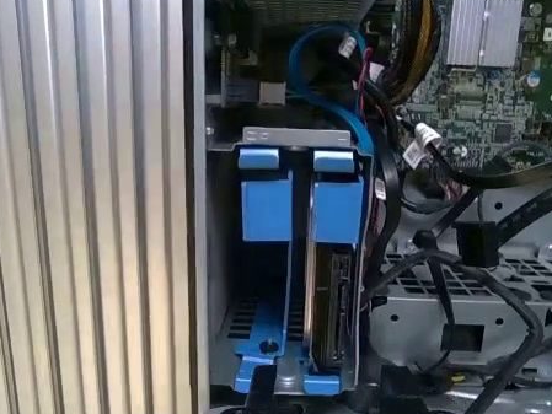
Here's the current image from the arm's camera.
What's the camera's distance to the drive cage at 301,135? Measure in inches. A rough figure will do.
8 in
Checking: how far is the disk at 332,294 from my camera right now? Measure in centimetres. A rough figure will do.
22 cm
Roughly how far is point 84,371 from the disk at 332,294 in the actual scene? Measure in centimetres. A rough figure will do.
27 cm
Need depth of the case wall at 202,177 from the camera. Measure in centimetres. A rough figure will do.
19 cm
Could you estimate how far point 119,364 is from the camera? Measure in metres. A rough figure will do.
0.39 m
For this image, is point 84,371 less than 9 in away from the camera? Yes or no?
no
